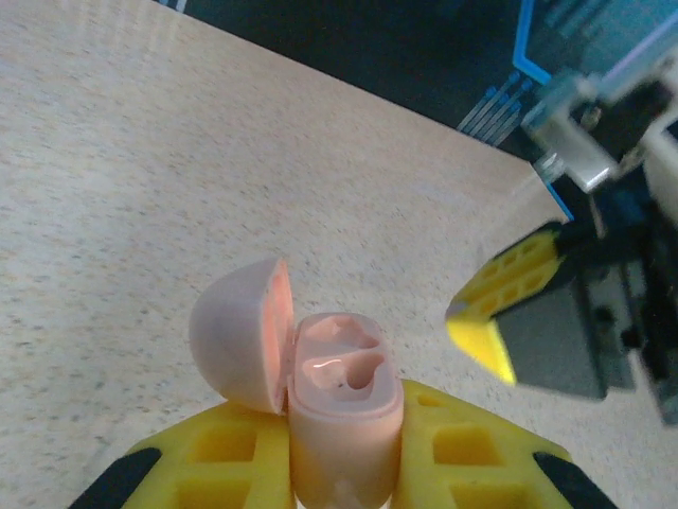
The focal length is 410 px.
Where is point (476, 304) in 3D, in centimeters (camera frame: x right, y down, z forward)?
(6.5, 2.4, 19.6)

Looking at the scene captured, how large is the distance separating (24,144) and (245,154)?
171mm

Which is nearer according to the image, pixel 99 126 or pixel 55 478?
pixel 55 478

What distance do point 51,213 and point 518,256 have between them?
0.903 ft

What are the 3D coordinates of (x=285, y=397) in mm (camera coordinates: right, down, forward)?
(-9, 24, 70)

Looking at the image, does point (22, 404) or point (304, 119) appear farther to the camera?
point (304, 119)

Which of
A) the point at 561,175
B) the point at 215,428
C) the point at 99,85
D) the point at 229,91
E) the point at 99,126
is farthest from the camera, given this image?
the point at 561,175

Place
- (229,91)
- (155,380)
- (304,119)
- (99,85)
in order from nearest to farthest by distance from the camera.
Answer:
(155,380) < (99,85) < (229,91) < (304,119)

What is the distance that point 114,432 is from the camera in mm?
206

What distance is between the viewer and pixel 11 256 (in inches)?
9.00

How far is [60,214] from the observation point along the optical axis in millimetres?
259

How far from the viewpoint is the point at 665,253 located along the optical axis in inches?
5.80

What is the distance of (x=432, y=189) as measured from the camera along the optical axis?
1.839 ft

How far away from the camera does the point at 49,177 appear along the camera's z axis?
0.882ft

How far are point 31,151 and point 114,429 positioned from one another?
7.67 inches

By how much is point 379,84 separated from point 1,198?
529 mm

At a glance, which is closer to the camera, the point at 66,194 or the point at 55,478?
the point at 55,478

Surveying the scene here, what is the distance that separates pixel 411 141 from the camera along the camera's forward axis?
2.029 feet

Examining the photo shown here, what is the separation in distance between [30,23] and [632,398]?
0.752m

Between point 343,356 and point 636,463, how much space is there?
51.7 centimetres

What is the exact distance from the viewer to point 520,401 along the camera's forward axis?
392 mm

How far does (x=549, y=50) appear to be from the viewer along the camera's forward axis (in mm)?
671

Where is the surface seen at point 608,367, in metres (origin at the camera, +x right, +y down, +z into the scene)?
(0.112, 0.047, 0.169)
